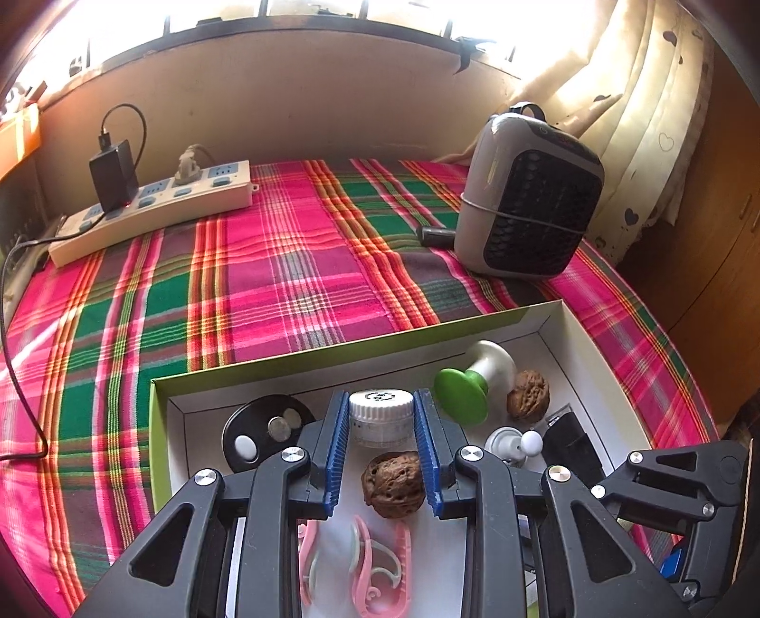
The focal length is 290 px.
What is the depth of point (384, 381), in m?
0.151
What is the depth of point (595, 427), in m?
0.150
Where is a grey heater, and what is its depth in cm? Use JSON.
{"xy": [527, 199], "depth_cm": 17.0}
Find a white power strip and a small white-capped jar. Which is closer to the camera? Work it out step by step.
White power strip: at (151, 209), depth ~ 19.6 cm
Small white-capped jar: at (381, 420), depth ~ 10.6 cm
Comparison: 10.6 < 19.6
Closer to the camera: small white-capped jar
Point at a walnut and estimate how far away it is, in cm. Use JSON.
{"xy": [394, 485], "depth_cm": 9.7}
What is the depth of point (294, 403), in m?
0.122
